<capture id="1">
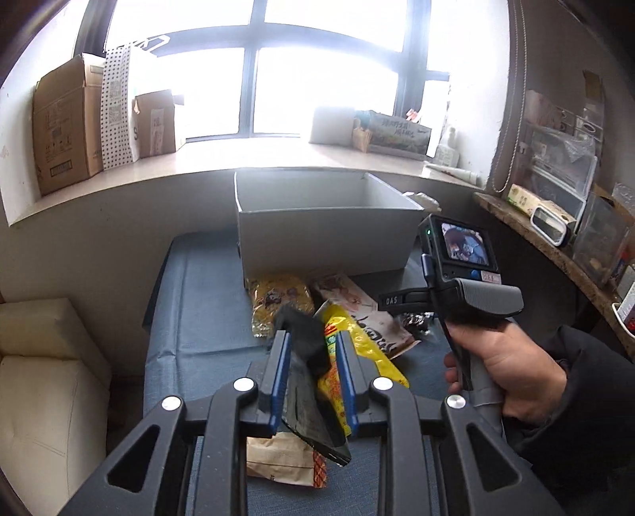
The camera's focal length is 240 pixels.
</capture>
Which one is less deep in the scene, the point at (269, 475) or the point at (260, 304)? the point at (269, 475)
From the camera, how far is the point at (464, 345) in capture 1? 160 mm
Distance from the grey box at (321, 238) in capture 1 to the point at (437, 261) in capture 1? 173 mm
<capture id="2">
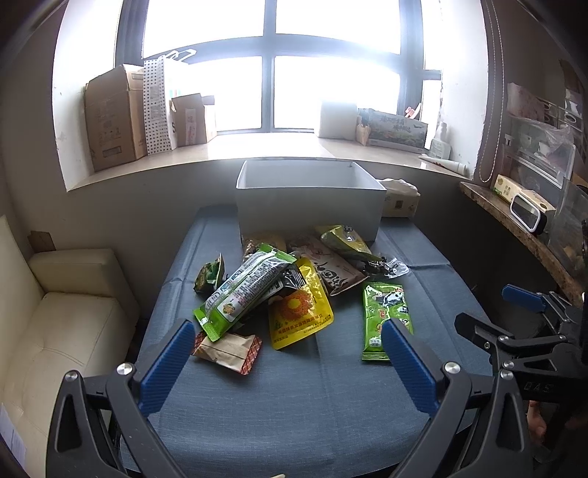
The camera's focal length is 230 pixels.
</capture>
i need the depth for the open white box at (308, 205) 407 mm
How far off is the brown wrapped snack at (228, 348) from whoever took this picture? 248 mm
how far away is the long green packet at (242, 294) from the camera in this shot 277 mm
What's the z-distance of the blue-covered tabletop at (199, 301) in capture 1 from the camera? 315 mm
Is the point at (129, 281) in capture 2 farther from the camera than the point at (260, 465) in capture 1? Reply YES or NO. YES
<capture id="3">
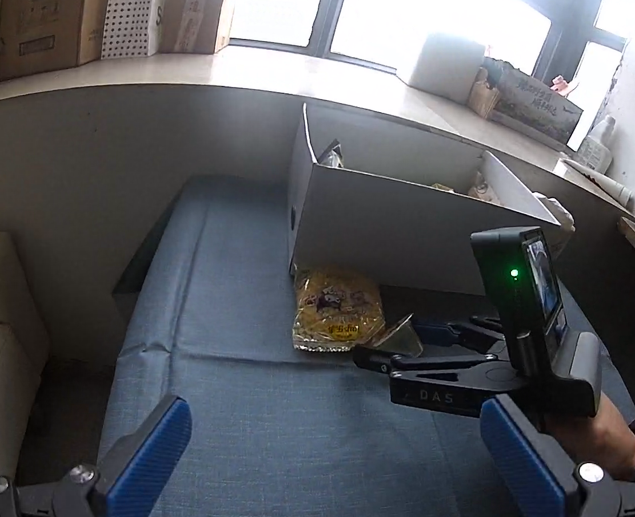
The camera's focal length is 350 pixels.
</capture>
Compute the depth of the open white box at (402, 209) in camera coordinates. 306 mm
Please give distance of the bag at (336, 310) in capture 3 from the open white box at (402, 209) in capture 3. 106 mm
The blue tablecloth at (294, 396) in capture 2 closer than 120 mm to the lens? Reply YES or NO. NO
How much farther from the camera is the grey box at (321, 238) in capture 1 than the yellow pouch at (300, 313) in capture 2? 46 mm
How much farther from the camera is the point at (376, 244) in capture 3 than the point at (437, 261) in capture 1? 135 mm
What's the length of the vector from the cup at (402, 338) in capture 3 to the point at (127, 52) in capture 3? 721 mm
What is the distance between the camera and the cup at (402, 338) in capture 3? 273 mm
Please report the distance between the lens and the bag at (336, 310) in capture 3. 296 mm
